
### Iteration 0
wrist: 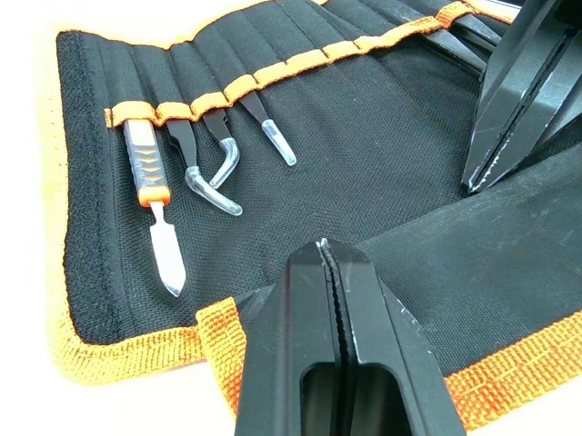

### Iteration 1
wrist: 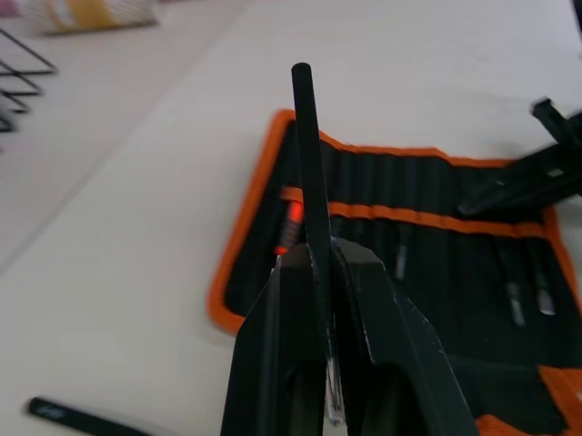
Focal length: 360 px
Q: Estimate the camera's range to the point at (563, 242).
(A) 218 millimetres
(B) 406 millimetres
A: A
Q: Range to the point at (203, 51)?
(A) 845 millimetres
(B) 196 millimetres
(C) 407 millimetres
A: C
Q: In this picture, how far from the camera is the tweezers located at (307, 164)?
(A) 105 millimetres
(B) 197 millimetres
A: A
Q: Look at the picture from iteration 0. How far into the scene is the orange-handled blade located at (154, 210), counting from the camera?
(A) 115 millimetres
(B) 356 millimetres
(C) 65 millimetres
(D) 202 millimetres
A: A
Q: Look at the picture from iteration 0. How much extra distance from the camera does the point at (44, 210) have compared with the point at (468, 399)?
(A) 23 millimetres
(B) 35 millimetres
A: B
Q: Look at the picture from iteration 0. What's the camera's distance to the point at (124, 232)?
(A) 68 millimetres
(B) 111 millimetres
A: B
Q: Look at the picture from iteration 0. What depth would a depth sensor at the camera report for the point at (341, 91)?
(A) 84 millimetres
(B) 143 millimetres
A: B
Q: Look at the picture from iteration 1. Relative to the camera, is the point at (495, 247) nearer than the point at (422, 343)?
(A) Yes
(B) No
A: B
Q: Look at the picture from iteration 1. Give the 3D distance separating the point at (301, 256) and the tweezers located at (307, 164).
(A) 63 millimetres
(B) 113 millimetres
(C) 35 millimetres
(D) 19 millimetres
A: C
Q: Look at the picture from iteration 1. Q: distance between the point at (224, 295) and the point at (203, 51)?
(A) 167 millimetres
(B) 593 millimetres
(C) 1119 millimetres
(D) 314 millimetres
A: D
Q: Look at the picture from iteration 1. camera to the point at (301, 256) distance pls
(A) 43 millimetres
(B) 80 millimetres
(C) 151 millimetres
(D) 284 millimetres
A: B
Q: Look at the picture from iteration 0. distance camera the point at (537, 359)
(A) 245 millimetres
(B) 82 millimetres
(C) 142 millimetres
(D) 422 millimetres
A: B
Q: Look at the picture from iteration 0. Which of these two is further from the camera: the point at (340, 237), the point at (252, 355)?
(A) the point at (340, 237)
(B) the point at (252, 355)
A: A
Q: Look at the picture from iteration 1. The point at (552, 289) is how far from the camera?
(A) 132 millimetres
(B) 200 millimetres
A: B
